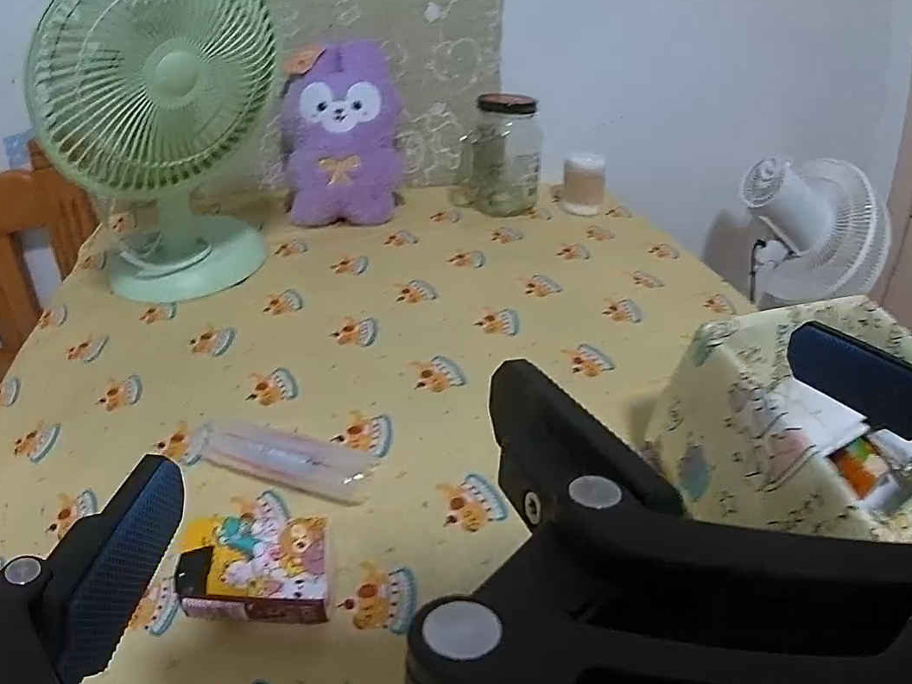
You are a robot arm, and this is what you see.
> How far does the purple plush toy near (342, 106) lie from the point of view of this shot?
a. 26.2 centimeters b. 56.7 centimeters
b
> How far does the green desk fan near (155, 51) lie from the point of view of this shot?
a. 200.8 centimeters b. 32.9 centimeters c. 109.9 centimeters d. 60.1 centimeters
b
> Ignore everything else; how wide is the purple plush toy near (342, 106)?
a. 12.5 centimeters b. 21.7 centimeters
a
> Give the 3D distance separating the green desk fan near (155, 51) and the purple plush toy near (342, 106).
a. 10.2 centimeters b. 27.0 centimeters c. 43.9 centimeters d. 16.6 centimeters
b
